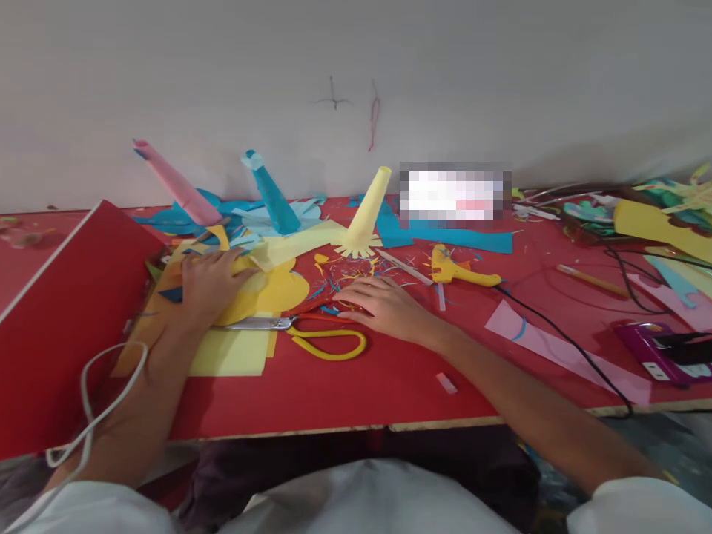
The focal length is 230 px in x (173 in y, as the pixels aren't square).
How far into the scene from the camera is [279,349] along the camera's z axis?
1.108ft

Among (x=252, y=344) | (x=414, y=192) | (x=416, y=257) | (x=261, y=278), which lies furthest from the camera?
(x=414, y=192)

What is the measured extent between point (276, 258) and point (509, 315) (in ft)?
1.381

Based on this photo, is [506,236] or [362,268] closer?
[362,268]

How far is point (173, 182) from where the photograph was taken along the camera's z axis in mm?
368

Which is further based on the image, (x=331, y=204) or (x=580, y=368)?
(x=331, y=204)

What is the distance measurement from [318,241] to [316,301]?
6.55 inches

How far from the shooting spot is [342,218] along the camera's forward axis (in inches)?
20.59

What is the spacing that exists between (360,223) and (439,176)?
0.276 meters

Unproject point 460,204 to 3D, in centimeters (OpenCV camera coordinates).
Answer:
(22.3, -17.7, 52.8)

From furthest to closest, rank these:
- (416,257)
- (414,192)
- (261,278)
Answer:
(414,192), (416,257), (261,278)

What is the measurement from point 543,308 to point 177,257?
2.198ft

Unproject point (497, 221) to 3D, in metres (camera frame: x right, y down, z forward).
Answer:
(0.308, -0.131, 0.541)

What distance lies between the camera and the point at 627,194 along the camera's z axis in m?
0.646

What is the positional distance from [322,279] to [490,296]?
29.1 cm

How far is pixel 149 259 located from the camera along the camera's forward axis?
1.361 feet

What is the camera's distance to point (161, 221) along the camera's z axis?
1.556ft

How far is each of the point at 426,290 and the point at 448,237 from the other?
6.89 inches

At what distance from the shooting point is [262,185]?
37.8 centimetres

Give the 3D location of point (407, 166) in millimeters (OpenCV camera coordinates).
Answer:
(110, -285, 519)

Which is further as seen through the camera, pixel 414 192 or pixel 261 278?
pixel 414 192

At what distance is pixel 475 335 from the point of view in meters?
0.375

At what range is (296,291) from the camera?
40.0 centimetres
